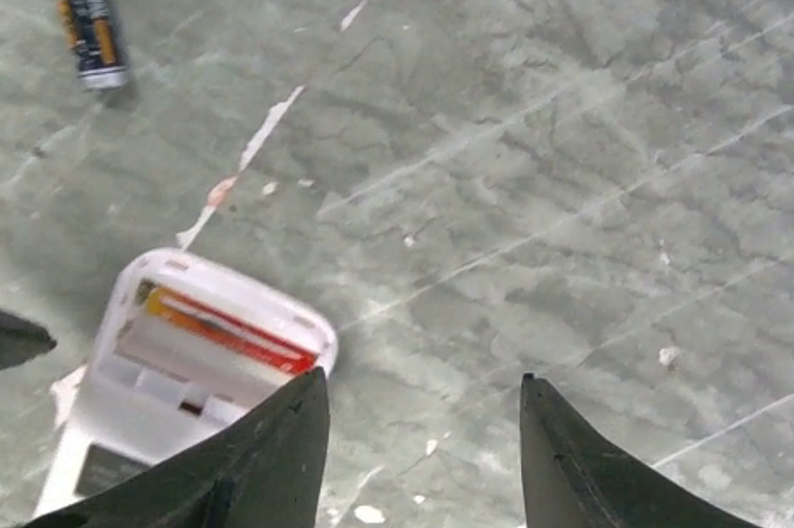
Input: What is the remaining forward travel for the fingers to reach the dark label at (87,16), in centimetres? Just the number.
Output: 6.6
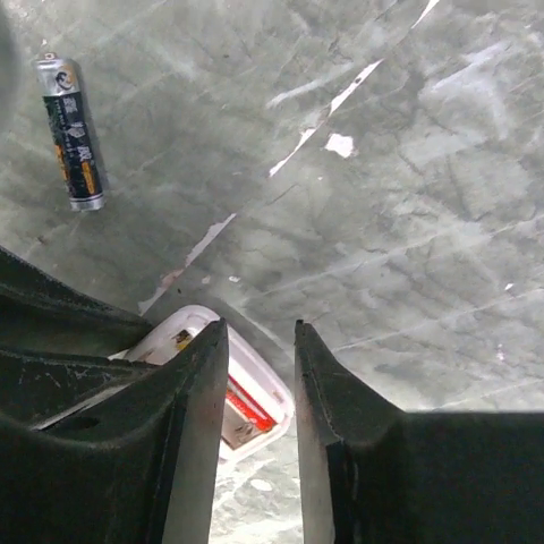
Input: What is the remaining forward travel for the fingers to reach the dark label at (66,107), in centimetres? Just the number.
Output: 3.6
